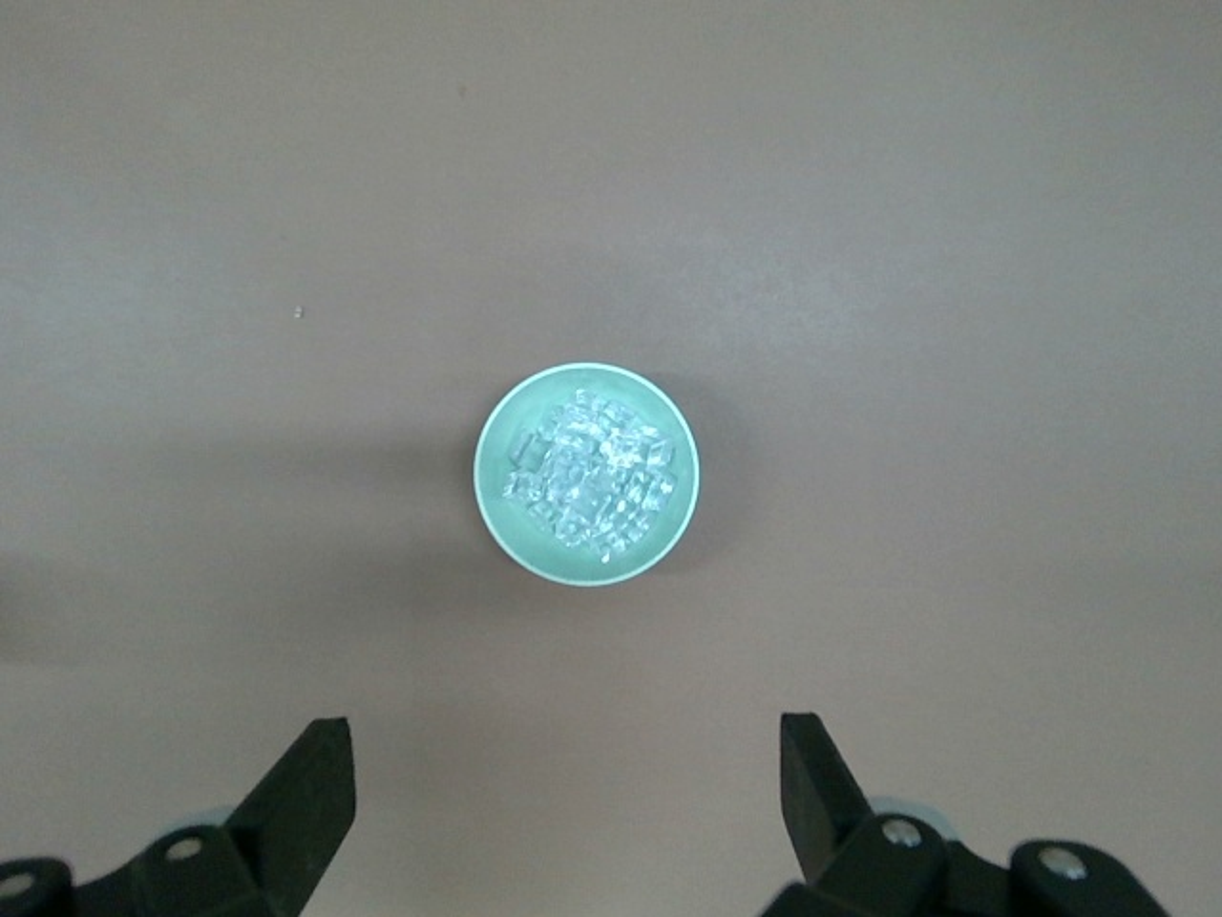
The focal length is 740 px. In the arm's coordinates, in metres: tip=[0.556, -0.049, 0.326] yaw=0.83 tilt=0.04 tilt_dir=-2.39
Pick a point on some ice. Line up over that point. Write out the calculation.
Ice: pixel (589, 480)
Where the gripper would land: (614, 500)
Error right in the image ~ -0.016 m
Error up in the image ~ 0.013 m
Image right, in the arm's axes = (cos(yaw), sin(yaw)) = (cos(0.83), sin(0.83)) = (0.675, 0.738)
Image up, in the arm's axes = (-sin(yaw), cos(yaw)) = (-0.738, 0.675)
Move = error right * image right + error up * image up = -0.016 * (0.675, 0.738) + 0.013 * (-0.738, 0.675) = (-0.020, -0.003) m
Goal = tip + move = (0.556, -0.049) + (-0.020, -0.003) = (0.536, -0.052) m
Length of the move = sqrt((-0.020)**2 + (-0.003)**2) = 0.02022 m
Lined up to begin with (within 0.02 m)? 0.02022 >= 0.02, so no
